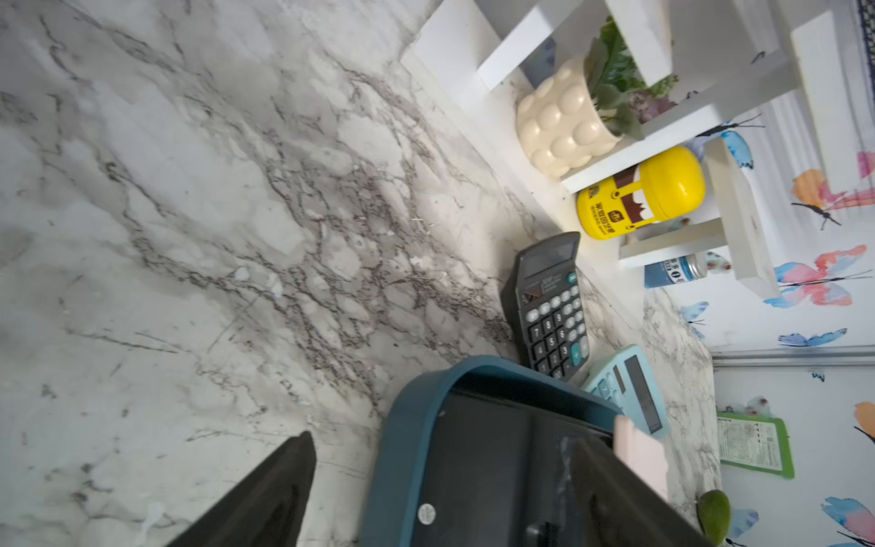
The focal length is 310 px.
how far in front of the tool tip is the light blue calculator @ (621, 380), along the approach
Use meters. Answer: 0.211 m forward.
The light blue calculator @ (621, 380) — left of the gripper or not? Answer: No
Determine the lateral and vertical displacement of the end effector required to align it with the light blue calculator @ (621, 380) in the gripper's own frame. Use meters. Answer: It's 0.213 m right and 0.177 m down.
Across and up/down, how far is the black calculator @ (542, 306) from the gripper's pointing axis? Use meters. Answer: It's 0.100 m right and 0.072 m down in the gripper's frame.
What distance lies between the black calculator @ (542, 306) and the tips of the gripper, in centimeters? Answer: 23.2 cm, roughly.
